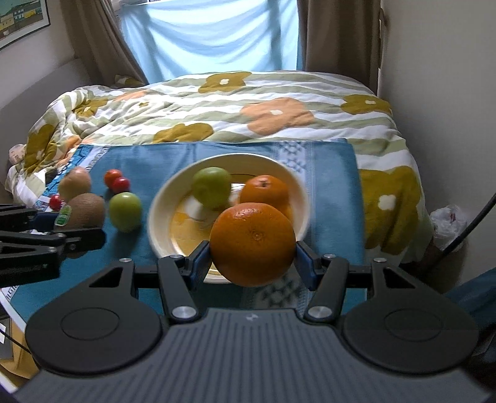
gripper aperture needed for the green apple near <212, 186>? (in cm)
Approximately 5.2 centimetres.
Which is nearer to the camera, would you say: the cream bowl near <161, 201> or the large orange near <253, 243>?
That's the large orange.
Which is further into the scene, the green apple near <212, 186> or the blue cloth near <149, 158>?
The blue cloth is farther.
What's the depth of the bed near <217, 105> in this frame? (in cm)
About 94.9 centimetres.
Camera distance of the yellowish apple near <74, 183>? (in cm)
Depth: 31.6 centimetres.
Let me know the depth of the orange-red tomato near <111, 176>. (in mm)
That's 354 millimetres.
